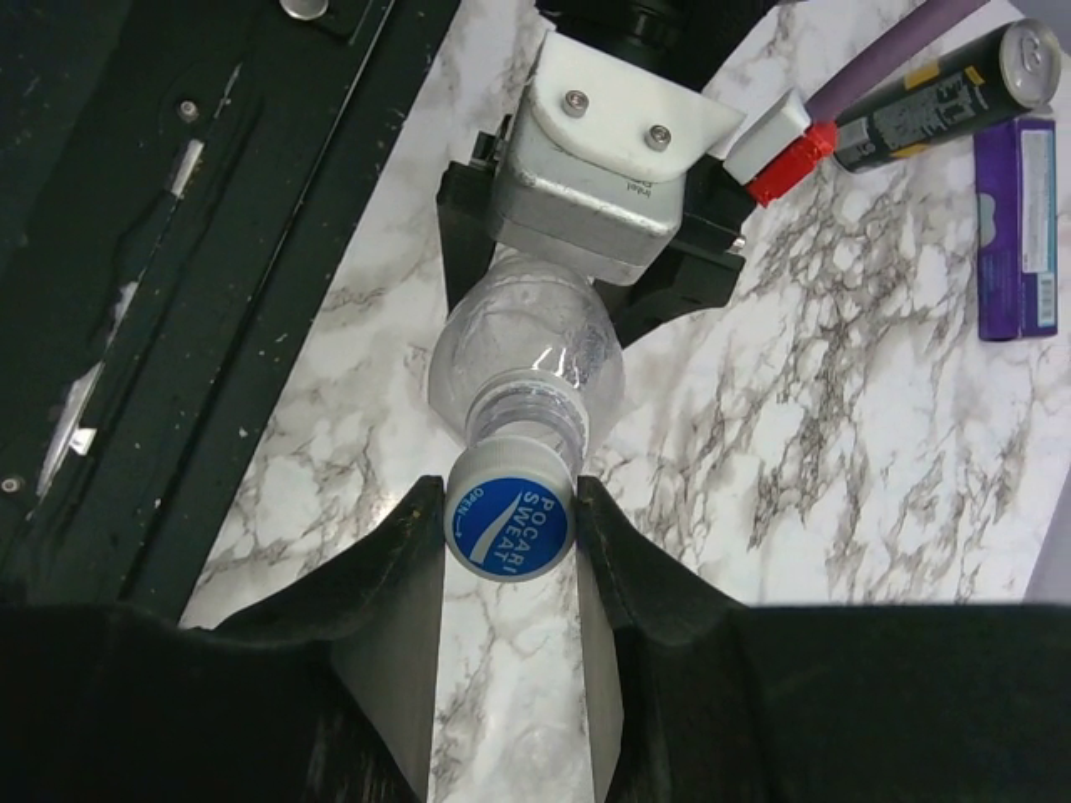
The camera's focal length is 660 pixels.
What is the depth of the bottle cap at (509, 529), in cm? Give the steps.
Real size ≈ 3.2 cm
Endpoints: (509, 437), (509, 581)
Apparent size = 581 - 437 = 144 px
Depth = focal length × real size / apparent size = 660 × 3.2 / 144 = 14.7 cm
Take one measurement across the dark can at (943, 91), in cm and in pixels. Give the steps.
Real size ≈ 5.4 cm
Endpoints: (931, 62), (961, 136)
Apparent size = √((961 - 931)² + (136 - 62)²) = 80 px
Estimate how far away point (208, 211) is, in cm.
39.9
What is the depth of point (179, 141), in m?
0.390
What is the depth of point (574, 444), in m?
0.164
